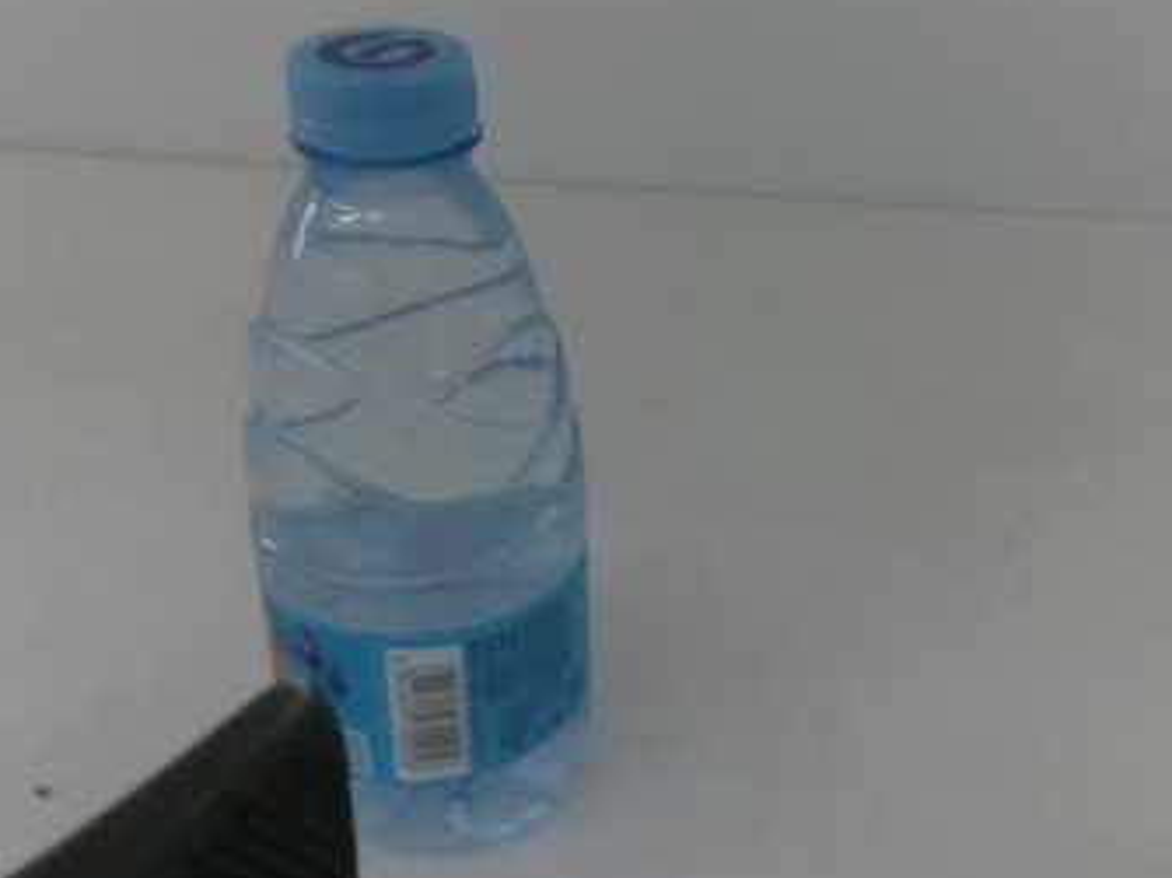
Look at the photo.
the bottle observed depth: 11.3 inches.
the bottle breadth: 2.5 inches.
